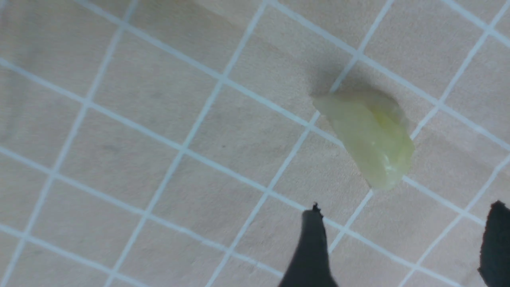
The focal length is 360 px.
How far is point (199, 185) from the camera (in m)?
0.184
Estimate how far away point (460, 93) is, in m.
0.179
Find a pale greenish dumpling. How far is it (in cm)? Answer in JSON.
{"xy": [368, 135], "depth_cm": 18.0}
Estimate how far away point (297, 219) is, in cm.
19.3
